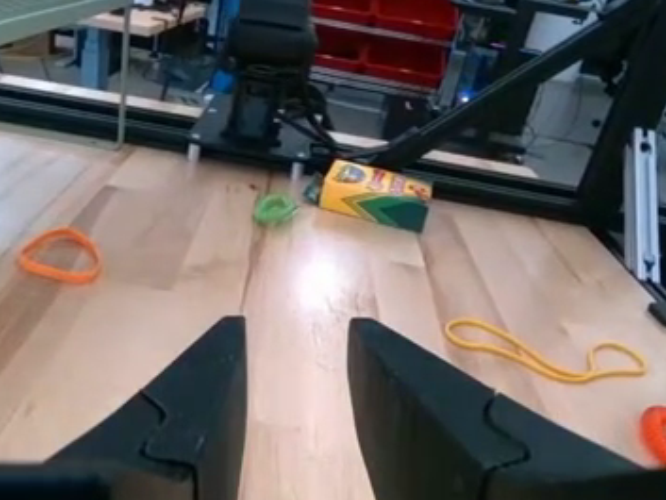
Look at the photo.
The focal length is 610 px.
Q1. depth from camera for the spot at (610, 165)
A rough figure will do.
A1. From the viewpoint of this photo, the spot at (610, 165) is 645 mm away.

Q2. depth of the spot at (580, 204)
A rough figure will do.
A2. From where the picture was taken, the spot at (580, 204) is about 664 mm away.

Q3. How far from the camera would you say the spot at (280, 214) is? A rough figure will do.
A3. The spot at (280, 214) appears at a camera distance of 522 mm.

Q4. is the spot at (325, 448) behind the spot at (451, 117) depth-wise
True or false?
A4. False.

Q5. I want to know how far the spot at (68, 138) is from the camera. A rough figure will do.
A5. Relative to the camera, the spot at (68, 138) sits at a depth of 593 mm.

